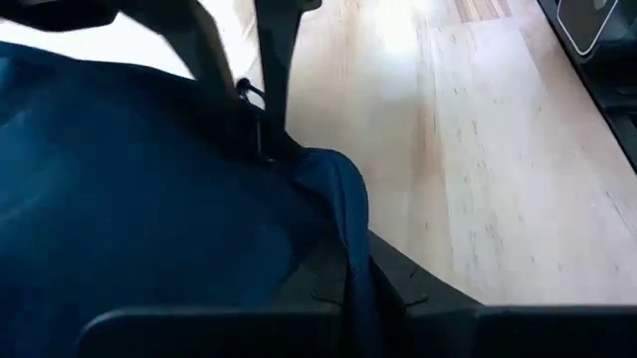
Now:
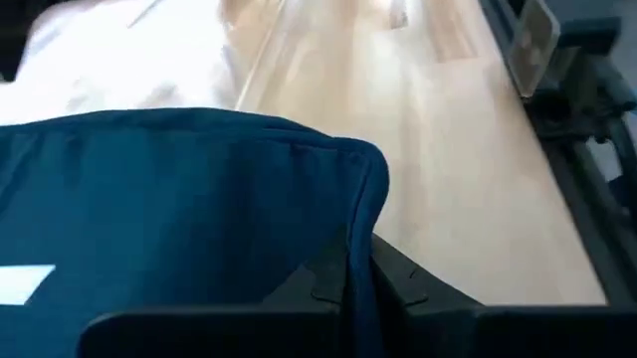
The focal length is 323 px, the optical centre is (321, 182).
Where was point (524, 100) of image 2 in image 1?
[578, 62]
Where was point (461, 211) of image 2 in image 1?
[494, 204]
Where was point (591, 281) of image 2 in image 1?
out of view
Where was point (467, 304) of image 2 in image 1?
on the gripper
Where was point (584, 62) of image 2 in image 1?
out of view
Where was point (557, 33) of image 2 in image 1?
out of view
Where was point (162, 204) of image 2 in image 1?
[99, 185]
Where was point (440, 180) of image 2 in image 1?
[465, 163]
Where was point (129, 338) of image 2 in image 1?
on the gripper
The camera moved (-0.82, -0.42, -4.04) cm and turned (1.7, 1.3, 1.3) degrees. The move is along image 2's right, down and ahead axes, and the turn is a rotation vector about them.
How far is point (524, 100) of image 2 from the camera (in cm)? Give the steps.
In image 1: (578, 62)
Lens distortion: small
Corrected for the turn = (578, 62) rotated by (-1.7, -1.3, -1.3) degrees = (561, 69)
Disparity in x = 561 − 524 = 37 px
Pixels from centre = 561 − 321 = 240 px
Depth = (focal length × move right − pixels from centre × move ahead) / disparity = (323 × (-0.82) − 240 × (-4.04)) / 37 = (-264.86 − (-969.6)) / 37 = 704.74 / 37 = 19.0 cm
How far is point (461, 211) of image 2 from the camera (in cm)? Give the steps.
In image 1: (494, 204)
Lens distortion: small
Corrected for the turn = (494, 204) rotated by (-1.7, -1.3, -1.3) degrees = (486, 210)
Disparity in x = 486 − 461 = 25 px
Pixels from centre = 486 − 321 = 165 px
Depth = (focal length × move right − pixels from centre × move ahead) / disparity = (323 × (-0.82) − 165 × (-4.04)) / 25 = (-264.86 − (-666.6)) / 25 = 401.74 / 25 = 16.1 cm
